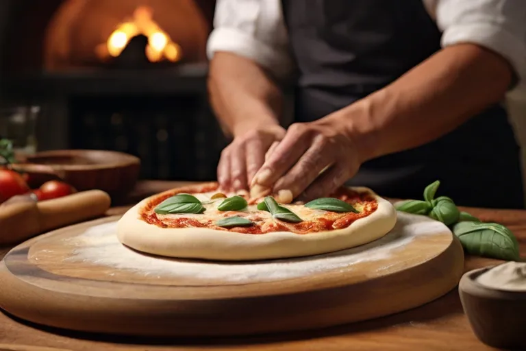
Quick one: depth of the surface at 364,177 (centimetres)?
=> 172.2 cm
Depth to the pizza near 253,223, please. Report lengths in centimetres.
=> 117.1 cm
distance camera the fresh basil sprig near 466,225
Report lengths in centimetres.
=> 125.0 cm
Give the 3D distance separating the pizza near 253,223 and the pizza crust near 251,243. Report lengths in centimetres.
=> 6.5 cm
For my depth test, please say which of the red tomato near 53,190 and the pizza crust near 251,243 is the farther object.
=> the red tomato
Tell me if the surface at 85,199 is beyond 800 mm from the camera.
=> yes
